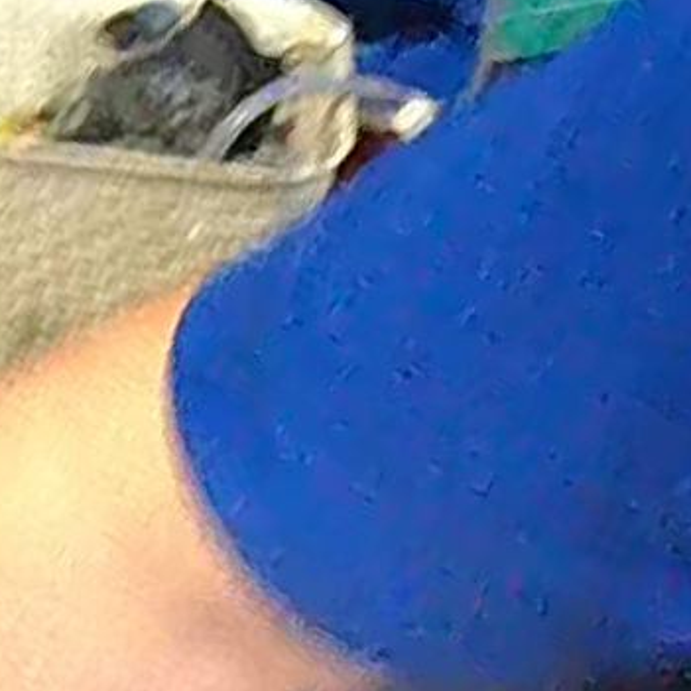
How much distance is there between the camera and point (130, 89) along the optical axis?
2.455 feet

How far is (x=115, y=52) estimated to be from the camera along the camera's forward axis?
0.76 m

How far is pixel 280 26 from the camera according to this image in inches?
30.05

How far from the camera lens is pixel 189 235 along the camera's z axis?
631mm

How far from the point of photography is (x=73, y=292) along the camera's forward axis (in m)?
0.66

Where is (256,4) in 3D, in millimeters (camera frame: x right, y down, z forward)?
(-47, -181, 757)

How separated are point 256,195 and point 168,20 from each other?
0.19 m

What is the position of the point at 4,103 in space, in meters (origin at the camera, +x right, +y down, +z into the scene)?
(-0.188, -0.134, 0.781)

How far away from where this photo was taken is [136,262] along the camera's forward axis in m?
0.64

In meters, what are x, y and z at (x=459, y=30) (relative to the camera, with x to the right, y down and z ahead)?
(0.063, -0.176, 0.804)

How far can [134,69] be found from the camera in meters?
0.74

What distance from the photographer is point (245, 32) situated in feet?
2.51

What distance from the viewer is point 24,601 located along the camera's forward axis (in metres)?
0.29
